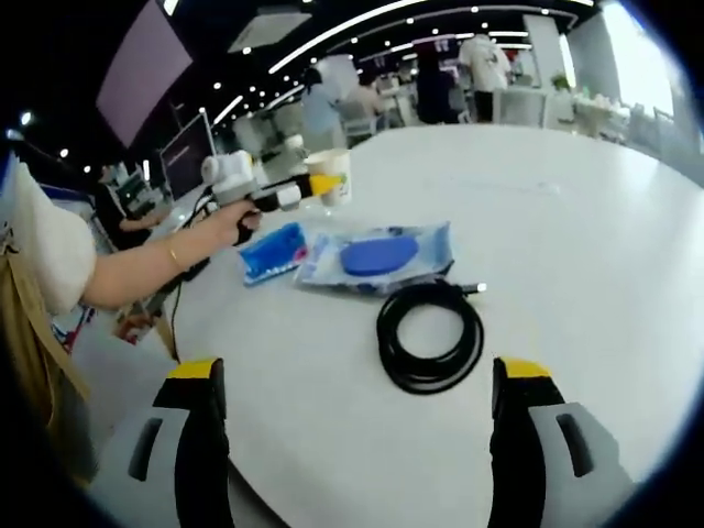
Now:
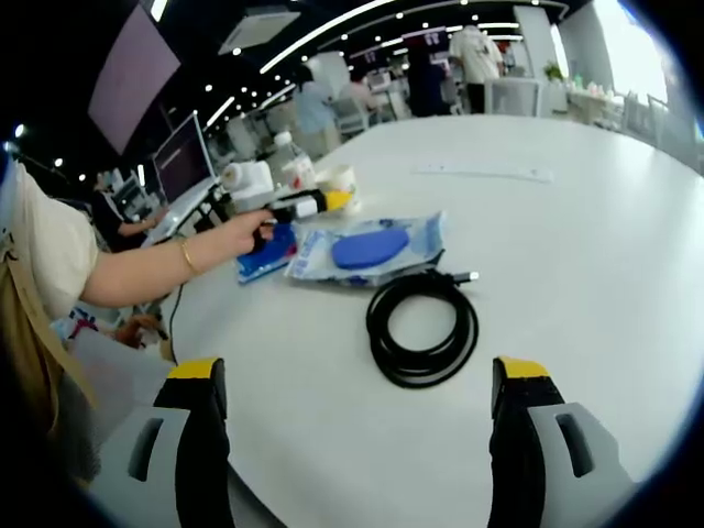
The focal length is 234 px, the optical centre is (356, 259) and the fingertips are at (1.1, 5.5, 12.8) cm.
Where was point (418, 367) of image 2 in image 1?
[425, 374]
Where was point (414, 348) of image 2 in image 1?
[422, 355]
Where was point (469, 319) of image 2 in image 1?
[475, 329]
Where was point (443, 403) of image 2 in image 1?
[448, 409]
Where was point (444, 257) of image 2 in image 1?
[453, 268]
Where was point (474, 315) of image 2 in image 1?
[480, 325]
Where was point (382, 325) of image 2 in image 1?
[391, 332]
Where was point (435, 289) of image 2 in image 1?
[443, 299]
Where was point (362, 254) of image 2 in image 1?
[371, 261]
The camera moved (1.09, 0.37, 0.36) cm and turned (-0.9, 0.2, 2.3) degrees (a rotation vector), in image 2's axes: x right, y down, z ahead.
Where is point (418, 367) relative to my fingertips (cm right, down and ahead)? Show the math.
Same point in image 1: (425, 374)
Lens distortion: too large to triangulate
Depth ≈ 17.5 cm
Right of the camera ≈ 5.1 cm
Down from the camera ≈ 9.0 cm
Offset = (right, down, depth) - fingertips = (5.1, 9.0, 17.5) - (1.1, 5.5, 12.8) = (4.0, 3.5, 4.7) cm
Would closing now pinch that exact spot? no
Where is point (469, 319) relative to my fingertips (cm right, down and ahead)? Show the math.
Same point in image 1: (475, 329)
Lens distortion: too large to triangulate
Depth ≈ 18.7 cm
Right of the camera ≈ 10.0 cm
Down from the camera ≈ 5.4 cm
Offset = (right, down, depth) - fingertips = (10.0, 5.4, 18.7) - (1.1, 5.5, 12.8) = (8.9, -0.1, 5.9) cm
Would closing now pinch that exact spot? no
